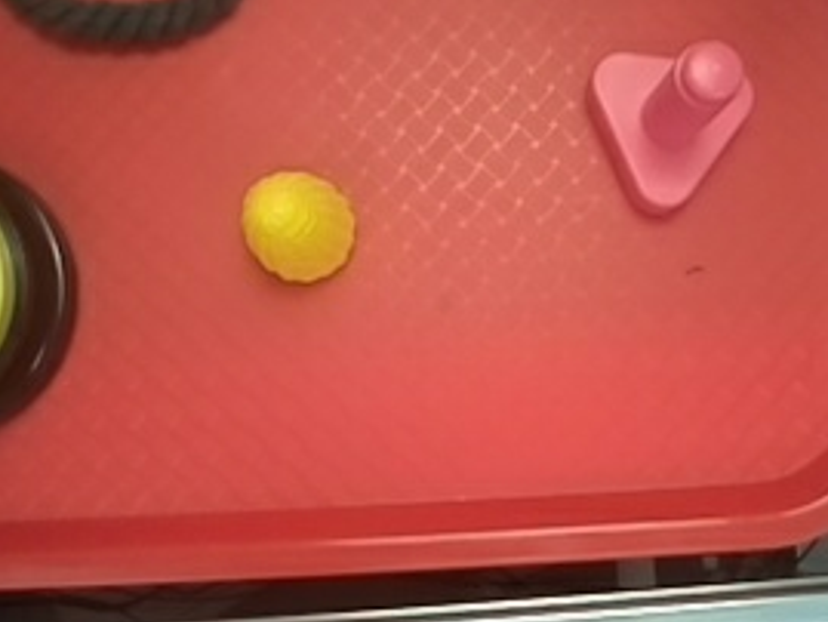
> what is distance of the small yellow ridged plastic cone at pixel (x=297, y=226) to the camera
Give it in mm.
I'd estimate 281 mm.
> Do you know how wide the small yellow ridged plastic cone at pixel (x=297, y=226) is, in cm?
Best guess: 3.1 cm.
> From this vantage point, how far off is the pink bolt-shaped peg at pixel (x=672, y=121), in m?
About 0.282 m from the camera.
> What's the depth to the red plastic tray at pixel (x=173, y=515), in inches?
It's about 11.7 in away.
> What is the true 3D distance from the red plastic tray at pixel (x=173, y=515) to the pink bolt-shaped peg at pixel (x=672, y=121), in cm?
approx 18.3 cm
